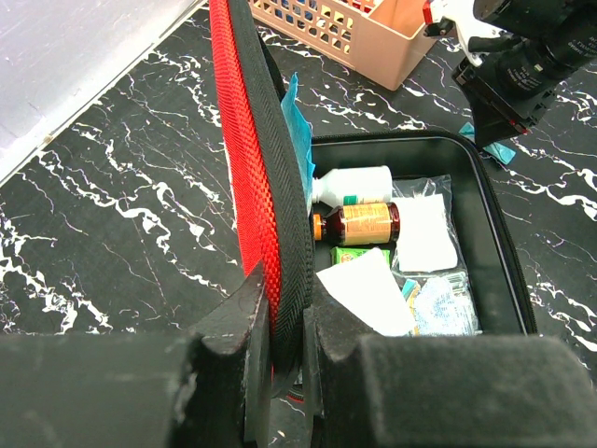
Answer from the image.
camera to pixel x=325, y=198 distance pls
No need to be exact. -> 41 cm.
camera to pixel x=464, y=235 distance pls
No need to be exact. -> 39 cm.
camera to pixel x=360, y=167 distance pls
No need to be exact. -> 41 cm.
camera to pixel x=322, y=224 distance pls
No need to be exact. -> 40 cm.
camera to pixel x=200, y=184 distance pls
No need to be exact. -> 47 cm.
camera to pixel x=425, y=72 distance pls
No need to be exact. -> 52 cm.
